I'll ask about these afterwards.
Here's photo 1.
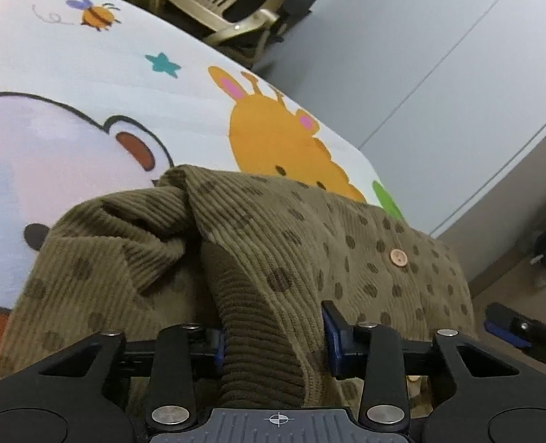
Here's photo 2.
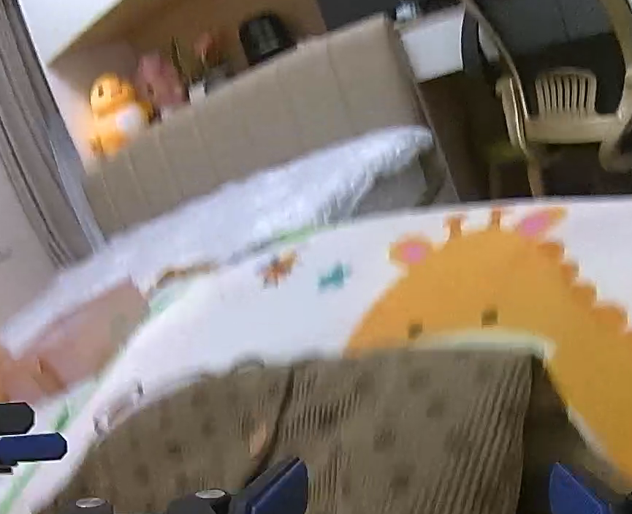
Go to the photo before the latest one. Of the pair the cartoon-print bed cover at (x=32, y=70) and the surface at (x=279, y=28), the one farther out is the surface at (x=279, y=28).
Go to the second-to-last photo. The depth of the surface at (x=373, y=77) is 42.0 in.
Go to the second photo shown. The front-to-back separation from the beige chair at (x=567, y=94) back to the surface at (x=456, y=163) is 19.0 in.
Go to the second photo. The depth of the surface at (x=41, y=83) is 103.1 in.
